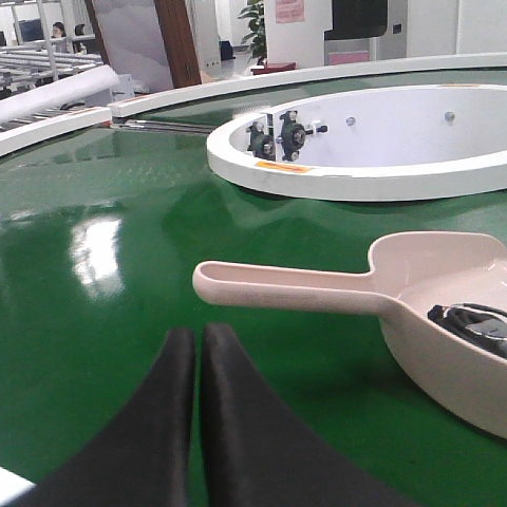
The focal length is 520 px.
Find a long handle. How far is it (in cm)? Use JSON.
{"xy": [229, 284], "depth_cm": 31.1}
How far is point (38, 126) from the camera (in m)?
1.257
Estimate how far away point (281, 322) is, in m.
0.428
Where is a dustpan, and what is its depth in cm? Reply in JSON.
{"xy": [419, 269], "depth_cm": 44.3}
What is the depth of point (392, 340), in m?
0.341
